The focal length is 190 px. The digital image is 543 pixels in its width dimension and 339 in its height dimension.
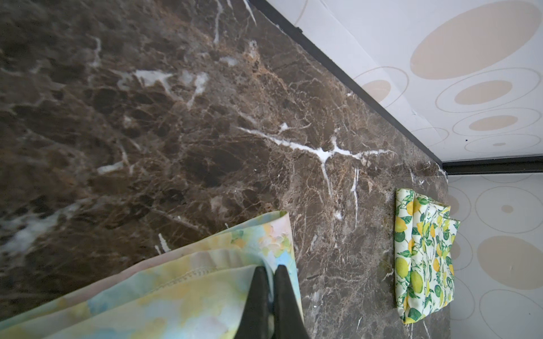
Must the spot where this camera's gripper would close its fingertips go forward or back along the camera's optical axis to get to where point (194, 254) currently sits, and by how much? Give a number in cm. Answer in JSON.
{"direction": "forward", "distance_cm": 2.4}

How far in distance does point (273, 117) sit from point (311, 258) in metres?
0.13

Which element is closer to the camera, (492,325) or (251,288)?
(251,288)

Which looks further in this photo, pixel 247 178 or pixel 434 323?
pixel 434 323

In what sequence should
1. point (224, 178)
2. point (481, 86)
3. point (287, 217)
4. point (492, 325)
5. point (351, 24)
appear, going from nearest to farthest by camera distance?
point (224, 178) < point (287, 217) < point (351, 24) < point (481, 86) < point (492, 325)

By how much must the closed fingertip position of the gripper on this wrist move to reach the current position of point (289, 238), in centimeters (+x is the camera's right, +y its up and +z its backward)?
(1.7, -0.2, -6.3)

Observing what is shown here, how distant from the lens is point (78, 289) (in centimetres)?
9.2

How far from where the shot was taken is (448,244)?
379 millimetres

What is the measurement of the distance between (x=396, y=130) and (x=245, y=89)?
0.29m

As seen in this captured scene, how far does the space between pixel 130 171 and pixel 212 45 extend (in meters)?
0.10

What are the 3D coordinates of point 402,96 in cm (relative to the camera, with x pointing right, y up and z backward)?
(22.0, 11.4, -31.7)

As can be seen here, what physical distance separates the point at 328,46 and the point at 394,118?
0.704ft

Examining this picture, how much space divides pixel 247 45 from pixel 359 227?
0.734 feet

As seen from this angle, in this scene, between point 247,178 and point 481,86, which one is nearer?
point 247,178

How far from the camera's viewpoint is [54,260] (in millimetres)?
88

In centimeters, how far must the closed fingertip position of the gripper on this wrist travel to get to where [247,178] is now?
7.3

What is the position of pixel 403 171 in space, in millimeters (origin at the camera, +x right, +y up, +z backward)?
(230, -2, -329)

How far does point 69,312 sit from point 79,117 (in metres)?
0.09

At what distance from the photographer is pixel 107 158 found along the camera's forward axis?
0.332 feet

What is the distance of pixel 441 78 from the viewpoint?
0.27 m

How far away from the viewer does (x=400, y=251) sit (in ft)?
0.92

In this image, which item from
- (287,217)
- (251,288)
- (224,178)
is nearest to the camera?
(251,288)

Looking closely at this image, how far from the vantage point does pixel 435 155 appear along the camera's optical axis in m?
0.51

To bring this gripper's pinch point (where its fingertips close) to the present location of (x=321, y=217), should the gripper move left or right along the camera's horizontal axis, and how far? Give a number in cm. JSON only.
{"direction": "right", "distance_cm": 5.4}

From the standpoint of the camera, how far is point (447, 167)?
21.23 inches

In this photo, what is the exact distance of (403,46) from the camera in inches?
9.20

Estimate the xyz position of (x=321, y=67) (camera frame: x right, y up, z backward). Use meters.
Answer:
(0.057, 0.106, -0.211)
